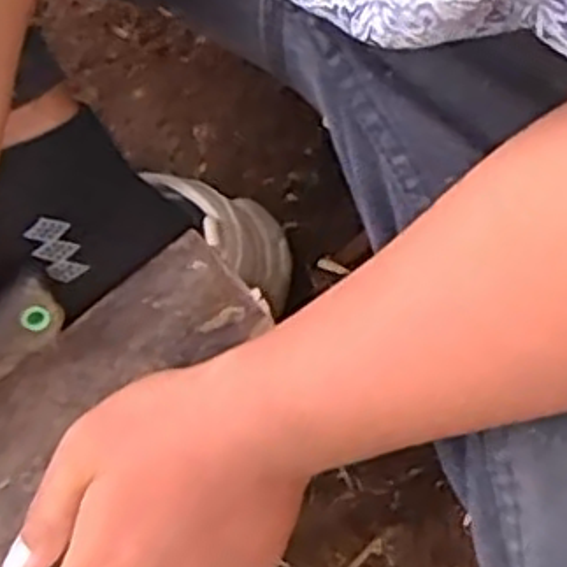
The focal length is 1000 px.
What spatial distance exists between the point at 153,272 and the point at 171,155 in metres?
0.156

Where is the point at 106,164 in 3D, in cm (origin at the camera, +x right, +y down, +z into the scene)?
(-8.1, -5.4, 45.3)

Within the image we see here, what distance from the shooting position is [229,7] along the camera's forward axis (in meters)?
0.399

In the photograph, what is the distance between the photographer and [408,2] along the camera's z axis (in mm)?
270

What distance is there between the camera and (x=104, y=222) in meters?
0.451

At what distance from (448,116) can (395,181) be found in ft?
0.096

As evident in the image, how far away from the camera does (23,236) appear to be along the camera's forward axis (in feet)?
1.421

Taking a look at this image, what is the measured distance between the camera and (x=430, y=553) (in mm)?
507

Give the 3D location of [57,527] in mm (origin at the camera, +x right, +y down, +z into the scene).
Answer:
(-93, 100, 399)

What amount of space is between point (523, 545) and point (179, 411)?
0.135 meters

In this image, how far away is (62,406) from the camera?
1.421ft

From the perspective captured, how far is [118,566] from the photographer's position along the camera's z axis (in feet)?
1.273

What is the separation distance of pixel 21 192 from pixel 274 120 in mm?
196

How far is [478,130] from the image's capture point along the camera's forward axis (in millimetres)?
348

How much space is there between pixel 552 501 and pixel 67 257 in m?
0.237

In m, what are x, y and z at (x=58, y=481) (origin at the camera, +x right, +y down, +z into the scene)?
(-0.091, 0.080, 0.394)

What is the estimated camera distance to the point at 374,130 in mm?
364
